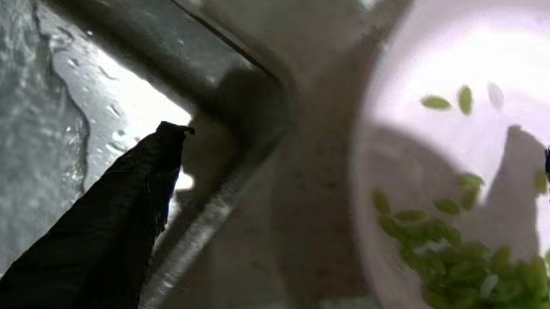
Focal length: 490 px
As far as I can tell, the surface at [369, 156] is 13.6cm from the camera.
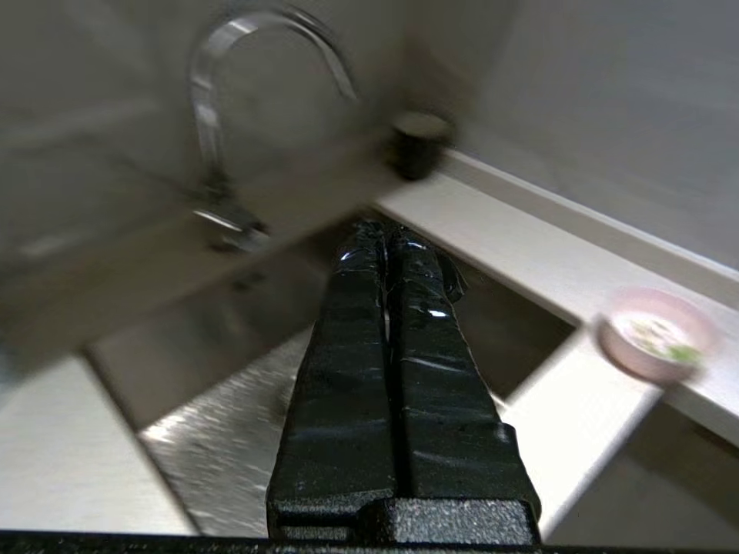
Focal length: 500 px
As far as I can tell, the surface at [222, 363] is 75.1cm from the camera.
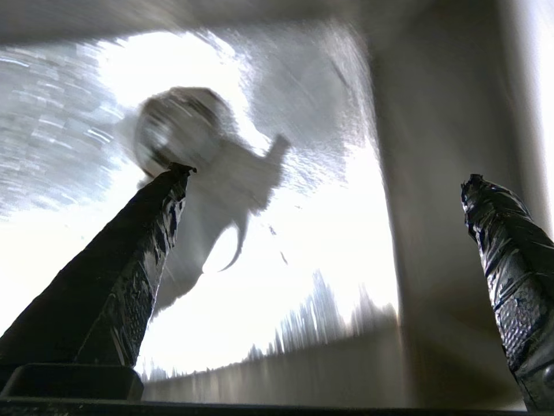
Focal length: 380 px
As far as I can tell, the surface at [94, 104] is 38.4cm from the camera.
